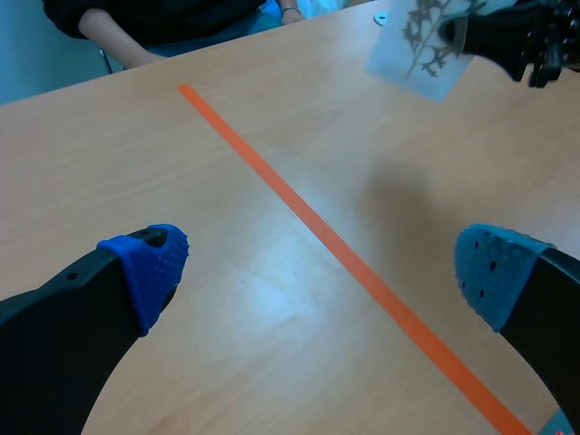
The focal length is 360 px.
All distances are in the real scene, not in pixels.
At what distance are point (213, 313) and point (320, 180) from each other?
0.20 m

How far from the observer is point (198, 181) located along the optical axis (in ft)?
1.40

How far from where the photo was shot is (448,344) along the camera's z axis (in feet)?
1.01

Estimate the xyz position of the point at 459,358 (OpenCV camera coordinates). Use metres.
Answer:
(0.142, 0.114, 0.302)

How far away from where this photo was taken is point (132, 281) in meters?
0.09

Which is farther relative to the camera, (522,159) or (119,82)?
(119,82)

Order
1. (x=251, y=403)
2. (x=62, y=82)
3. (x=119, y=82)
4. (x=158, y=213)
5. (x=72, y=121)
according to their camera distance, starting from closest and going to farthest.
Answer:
(x=251, y=403) < (x=158, y=213) < (x=72, y=121) < (x=119, y=82) < (x=62, y=82)

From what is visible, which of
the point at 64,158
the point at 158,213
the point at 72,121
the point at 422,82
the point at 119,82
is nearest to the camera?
the point at 422,82

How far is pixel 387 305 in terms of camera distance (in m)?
0.33

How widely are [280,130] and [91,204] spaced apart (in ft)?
0.83

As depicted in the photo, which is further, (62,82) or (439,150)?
(62,82)

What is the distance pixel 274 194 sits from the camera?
415 millimetres

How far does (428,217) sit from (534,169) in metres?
0.18

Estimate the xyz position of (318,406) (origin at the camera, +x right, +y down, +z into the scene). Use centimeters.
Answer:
(2.0, 14.2, 27.6)

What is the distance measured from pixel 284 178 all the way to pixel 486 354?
0.908 ft

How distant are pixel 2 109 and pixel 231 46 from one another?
14.48 inches

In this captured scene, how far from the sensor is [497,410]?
27.6cm

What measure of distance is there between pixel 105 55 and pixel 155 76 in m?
0.54

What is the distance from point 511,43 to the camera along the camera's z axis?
0.30 meters

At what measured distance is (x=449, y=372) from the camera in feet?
0.96

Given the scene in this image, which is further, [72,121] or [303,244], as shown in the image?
[72,121]

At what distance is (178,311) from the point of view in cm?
32.2

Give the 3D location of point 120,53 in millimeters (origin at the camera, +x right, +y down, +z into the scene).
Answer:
(-408, -408, 836)
